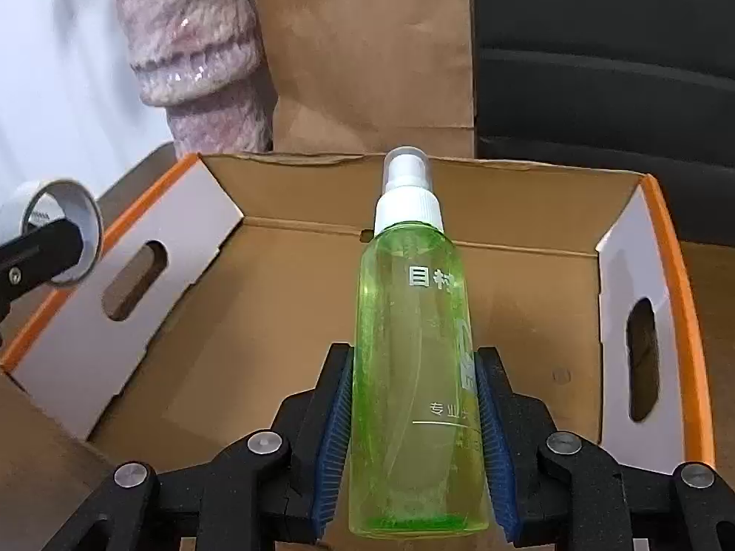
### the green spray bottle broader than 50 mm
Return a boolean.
false

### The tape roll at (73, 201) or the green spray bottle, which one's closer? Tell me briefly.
The green spray bottle, it seems.

